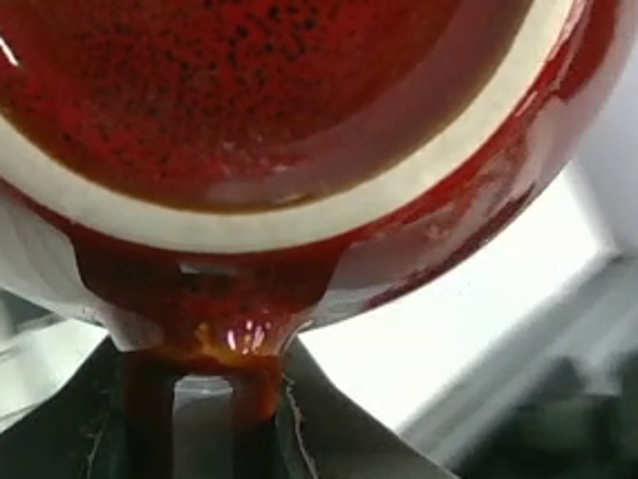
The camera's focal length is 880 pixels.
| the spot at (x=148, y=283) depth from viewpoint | 0.10 meters |
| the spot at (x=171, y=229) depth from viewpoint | 0.10 meters |
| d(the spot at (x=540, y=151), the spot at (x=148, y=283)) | 0.05 meters |
